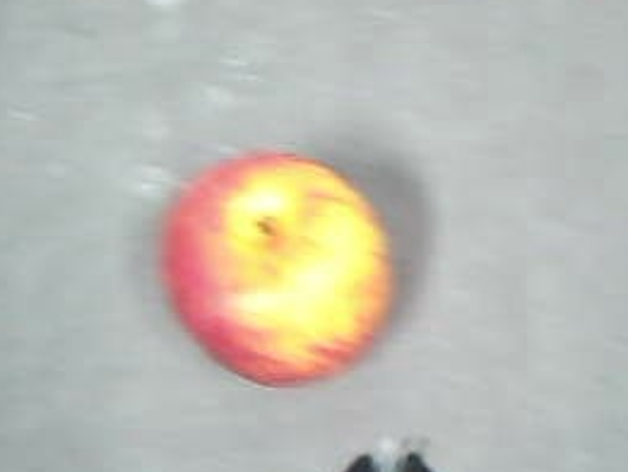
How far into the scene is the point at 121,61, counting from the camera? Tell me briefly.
It's roughly 0.475m from the lens.

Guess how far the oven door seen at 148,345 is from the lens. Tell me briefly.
The camera can't see the oven door from here.

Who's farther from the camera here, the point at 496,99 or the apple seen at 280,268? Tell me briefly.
The point at 496,99, it's more distant.

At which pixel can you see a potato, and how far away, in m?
I can't see the potato here.

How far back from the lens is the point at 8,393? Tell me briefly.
It's 0.419m away.

